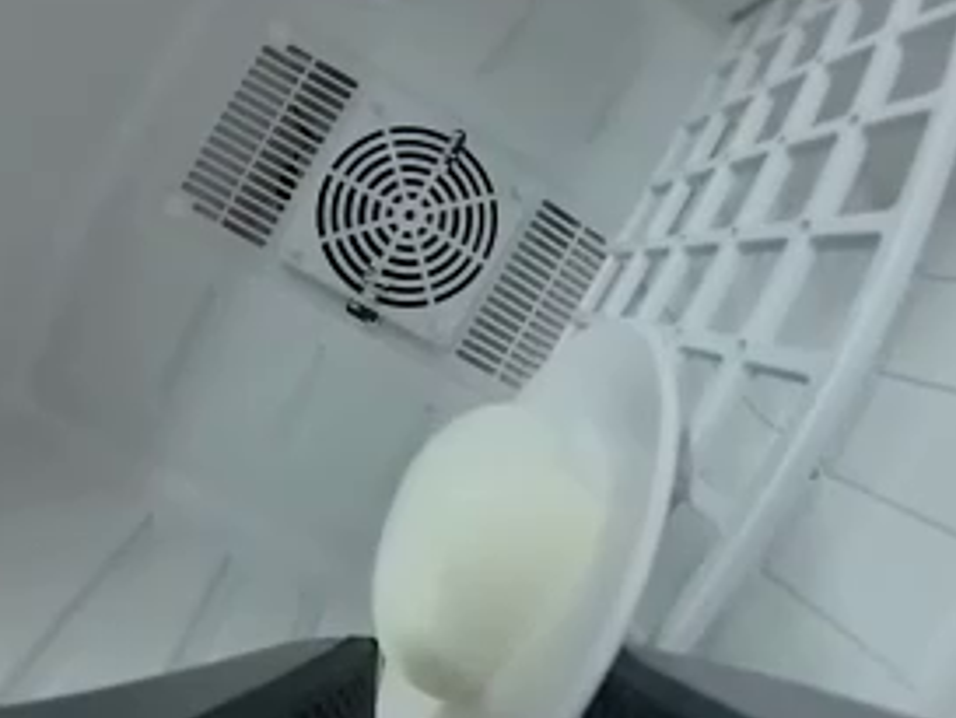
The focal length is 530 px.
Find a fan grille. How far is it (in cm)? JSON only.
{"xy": [404, 204], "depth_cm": 22.9}
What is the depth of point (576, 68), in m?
0.232
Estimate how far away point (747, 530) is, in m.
0.096
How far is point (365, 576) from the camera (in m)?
0.264
